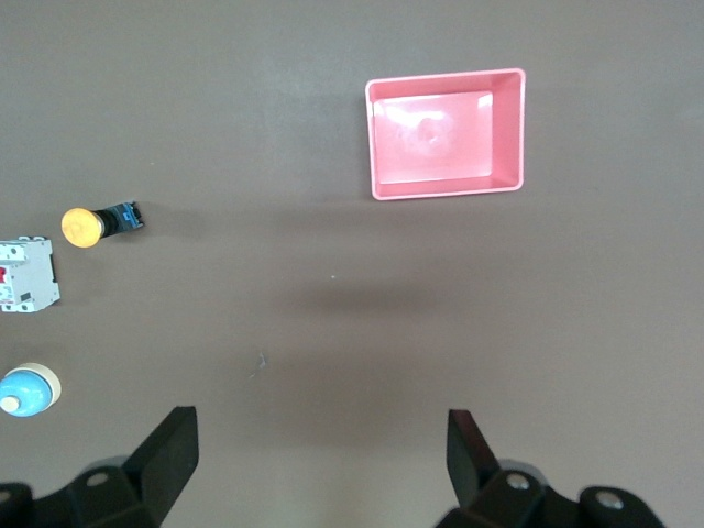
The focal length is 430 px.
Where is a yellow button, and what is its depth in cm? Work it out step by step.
Pixel: (81, 226)
Endpoints: (62, 218), (101, 237)
Apparent size = sqrt((101 - 62)^2 + (237 - 218)^2) = 43 px
Real size ≈ 3.9 cm
Distance = focal length * real size / apparent size = 430 * 3.9 / 43 = 39.0 cm
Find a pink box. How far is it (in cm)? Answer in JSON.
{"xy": [446, 132], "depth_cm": 46.1}
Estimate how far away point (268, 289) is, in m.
0.50
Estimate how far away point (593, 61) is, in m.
0.44
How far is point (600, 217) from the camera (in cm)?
48.3
